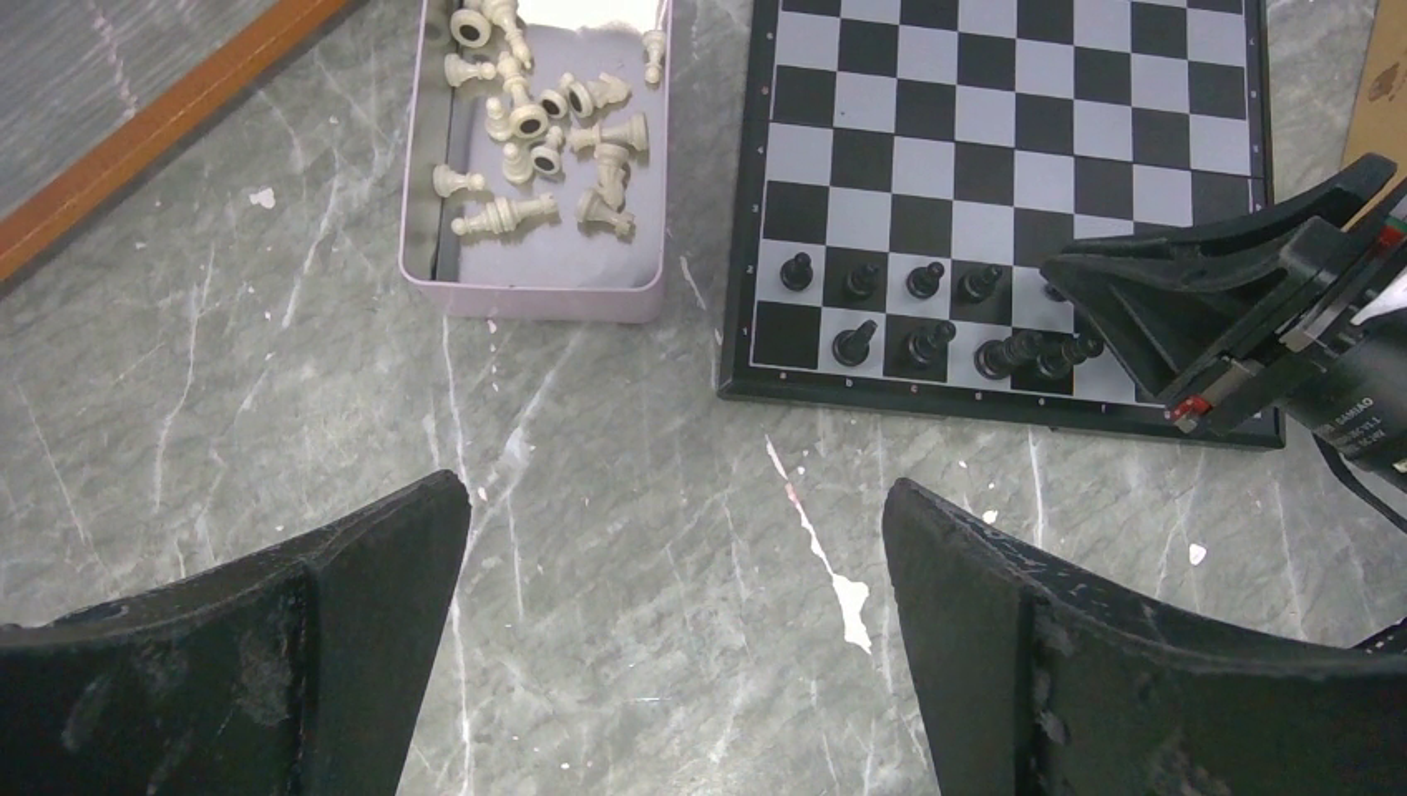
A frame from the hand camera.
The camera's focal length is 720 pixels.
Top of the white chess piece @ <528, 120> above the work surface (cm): 1.9
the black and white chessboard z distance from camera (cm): 36.2
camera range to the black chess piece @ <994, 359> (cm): 34.2
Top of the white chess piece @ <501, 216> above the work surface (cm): 1.6
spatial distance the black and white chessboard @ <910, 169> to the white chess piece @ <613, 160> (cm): 15.0
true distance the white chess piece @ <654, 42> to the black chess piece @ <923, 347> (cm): 20.9
